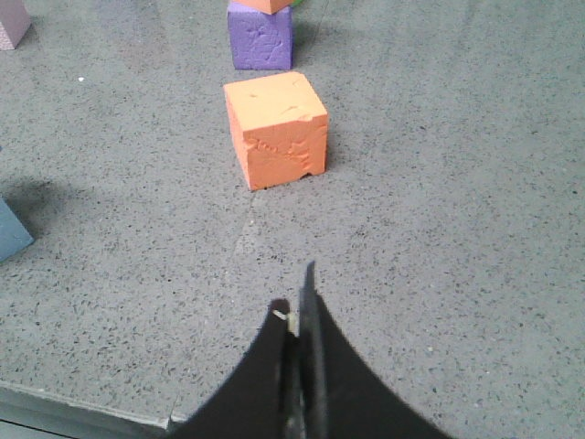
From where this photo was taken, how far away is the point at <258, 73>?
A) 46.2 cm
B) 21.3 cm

A

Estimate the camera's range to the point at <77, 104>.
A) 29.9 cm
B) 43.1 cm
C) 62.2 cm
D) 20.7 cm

B

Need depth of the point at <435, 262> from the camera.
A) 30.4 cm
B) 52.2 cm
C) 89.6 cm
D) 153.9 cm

A

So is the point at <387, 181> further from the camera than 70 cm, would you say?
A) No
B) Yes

A

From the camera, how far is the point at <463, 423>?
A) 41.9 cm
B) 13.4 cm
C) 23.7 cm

C

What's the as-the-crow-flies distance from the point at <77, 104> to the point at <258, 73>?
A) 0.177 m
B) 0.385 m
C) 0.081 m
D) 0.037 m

A

